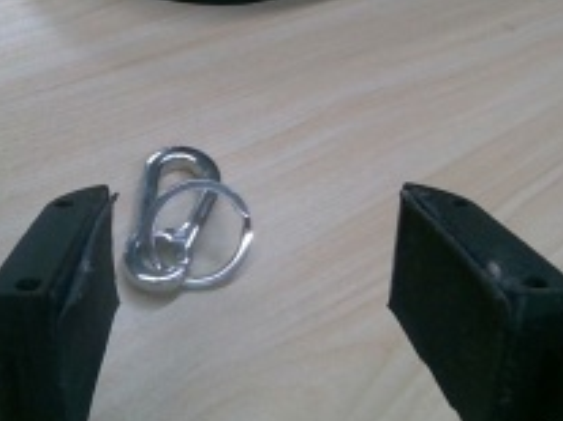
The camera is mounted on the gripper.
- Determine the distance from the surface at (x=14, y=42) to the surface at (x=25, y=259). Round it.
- about 13 cm
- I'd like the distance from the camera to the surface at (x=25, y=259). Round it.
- about 8 cm
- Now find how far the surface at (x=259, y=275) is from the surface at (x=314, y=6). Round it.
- about 13 cm
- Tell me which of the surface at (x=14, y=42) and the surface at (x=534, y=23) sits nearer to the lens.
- the surface at (x=14, y=42)
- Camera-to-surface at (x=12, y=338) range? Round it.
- about 7 cm
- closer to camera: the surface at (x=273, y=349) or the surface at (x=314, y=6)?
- the surface at (x=273, y=349)
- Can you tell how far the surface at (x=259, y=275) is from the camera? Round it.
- about 17 cm
